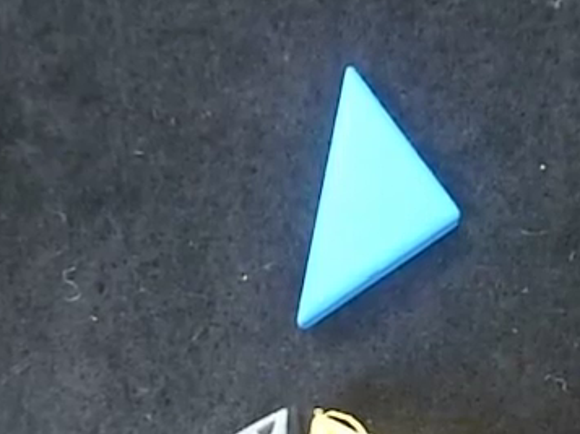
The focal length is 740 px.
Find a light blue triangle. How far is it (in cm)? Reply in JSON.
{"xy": [369, 202], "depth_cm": 12.6}
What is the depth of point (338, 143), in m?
0.128
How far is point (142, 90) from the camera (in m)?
0.140
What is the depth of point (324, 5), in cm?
13.9
